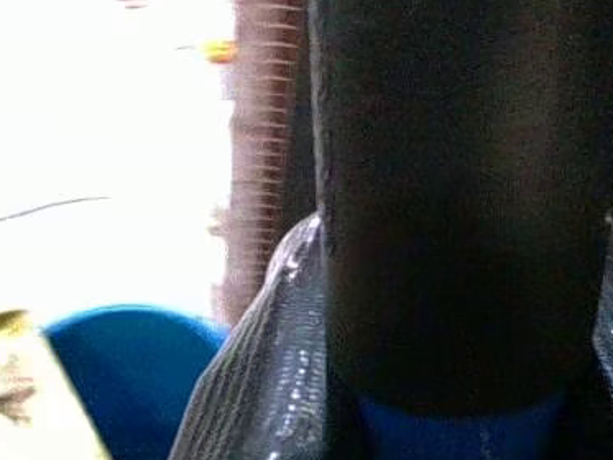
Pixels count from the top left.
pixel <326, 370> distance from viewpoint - 6.3 cm
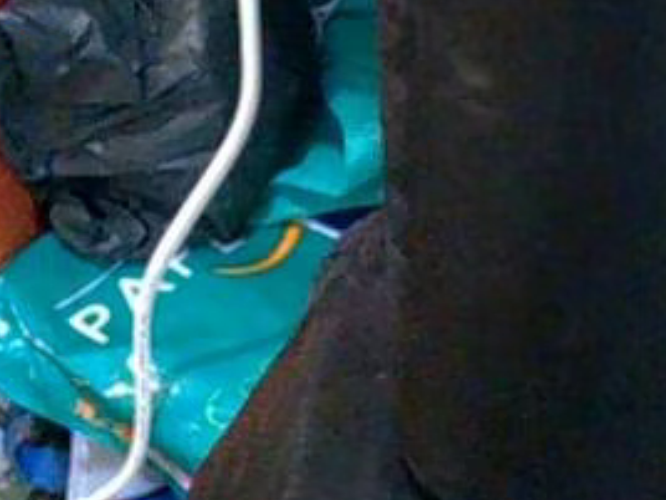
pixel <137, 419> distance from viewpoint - 48.0 cm
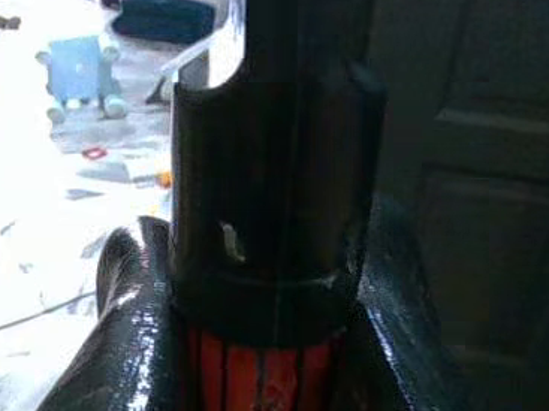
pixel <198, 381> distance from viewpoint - 7.6 cm
